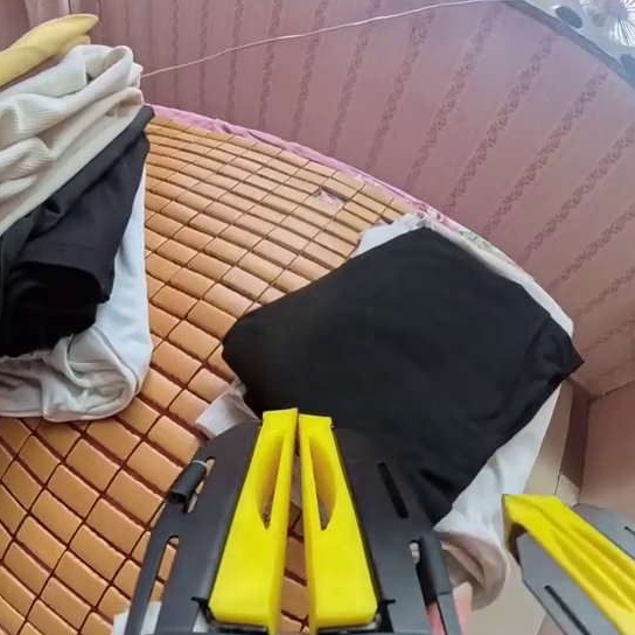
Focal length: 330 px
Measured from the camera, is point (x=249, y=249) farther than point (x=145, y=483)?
yes
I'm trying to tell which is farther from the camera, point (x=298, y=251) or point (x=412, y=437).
point (x=298, y=251)
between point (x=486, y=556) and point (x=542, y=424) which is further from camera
point (x=542, y=424)
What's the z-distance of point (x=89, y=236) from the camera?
25.1cm
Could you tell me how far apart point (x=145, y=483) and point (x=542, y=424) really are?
43.6cm
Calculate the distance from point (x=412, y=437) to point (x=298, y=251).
28.0cm
